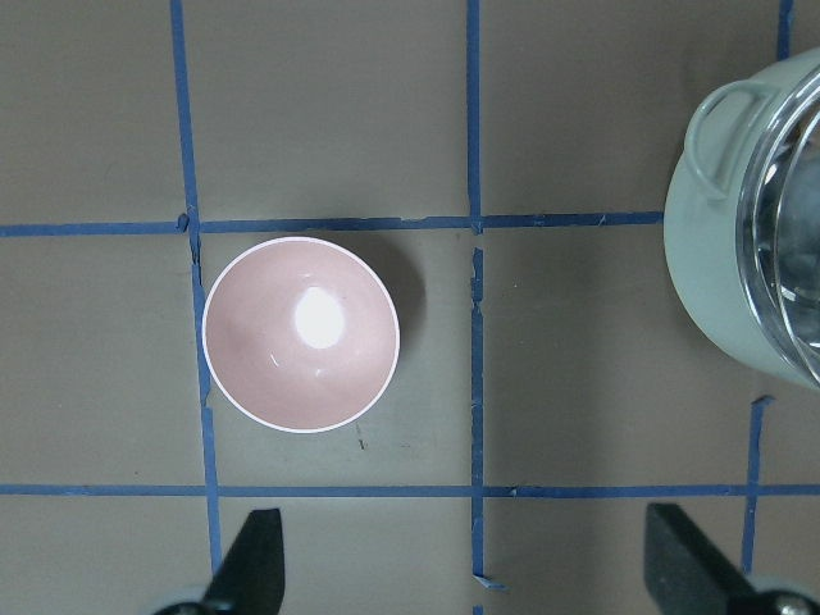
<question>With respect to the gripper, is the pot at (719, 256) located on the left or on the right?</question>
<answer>right</answer>
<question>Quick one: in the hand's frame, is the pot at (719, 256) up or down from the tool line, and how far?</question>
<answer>6.8 cm up</answer>
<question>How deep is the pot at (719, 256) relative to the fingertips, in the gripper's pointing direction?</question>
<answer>approximately 22.7 cm</answer>
